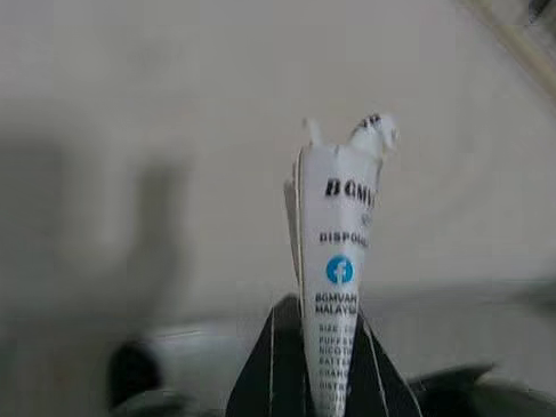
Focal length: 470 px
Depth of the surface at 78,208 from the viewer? 8.0 in
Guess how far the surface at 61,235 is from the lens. 7.9 in
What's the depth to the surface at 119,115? 8.4 in
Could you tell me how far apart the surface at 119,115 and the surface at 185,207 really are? 2.0 in
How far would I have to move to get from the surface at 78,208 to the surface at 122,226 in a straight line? 0.8 in
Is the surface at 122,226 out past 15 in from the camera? No
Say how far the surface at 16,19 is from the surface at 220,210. 4.8 in
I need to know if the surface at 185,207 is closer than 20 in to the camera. Yes
